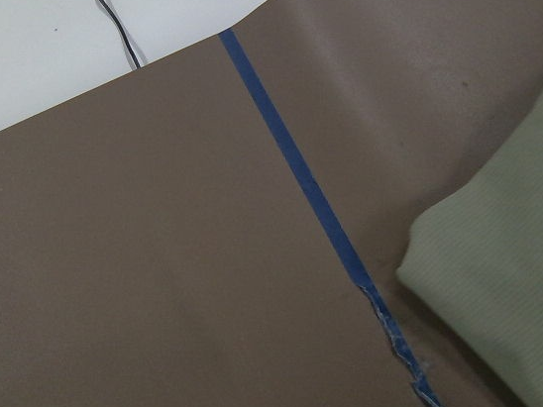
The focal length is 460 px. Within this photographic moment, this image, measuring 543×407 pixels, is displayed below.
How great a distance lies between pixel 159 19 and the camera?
0.467 metres

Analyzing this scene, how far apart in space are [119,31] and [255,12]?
0.660 feet

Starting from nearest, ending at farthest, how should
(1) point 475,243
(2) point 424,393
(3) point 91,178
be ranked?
(2) point 424,393 < (1) point 475,243 < (3) point 91,178

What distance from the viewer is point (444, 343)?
0.257 m

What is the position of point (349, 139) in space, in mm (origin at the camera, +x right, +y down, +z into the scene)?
(50, -42, 298)

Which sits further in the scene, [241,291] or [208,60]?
[208,60]

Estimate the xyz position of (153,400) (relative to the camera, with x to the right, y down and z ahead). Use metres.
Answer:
(-0.067, 0.111, 0.262)

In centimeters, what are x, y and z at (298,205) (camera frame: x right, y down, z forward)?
(1.7, 0.1, 28.9)

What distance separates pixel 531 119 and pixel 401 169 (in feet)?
0.289

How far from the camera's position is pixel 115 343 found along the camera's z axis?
27.3 cm

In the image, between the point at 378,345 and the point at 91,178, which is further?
the point at 91,178

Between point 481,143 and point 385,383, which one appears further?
point 481,143

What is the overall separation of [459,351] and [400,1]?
23.6cm

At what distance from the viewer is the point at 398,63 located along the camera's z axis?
0.311 meters

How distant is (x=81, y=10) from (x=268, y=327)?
1.310 ft

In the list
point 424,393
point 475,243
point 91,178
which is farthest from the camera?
point 91,178

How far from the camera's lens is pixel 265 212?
0.289m

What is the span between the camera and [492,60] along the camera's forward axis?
30.7 centimetres

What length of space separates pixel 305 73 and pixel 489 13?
13.5 cm

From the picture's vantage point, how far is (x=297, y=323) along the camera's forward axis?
10.54 inches

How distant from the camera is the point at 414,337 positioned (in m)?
0.259

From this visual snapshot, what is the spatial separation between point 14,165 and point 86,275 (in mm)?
98

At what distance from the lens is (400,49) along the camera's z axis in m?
0.315
